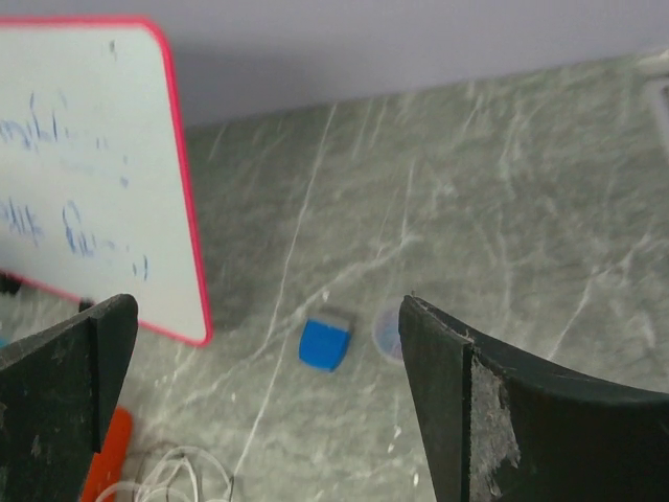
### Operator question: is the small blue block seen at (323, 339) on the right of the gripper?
Yes

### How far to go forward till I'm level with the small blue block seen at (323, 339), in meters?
About 0.135 m

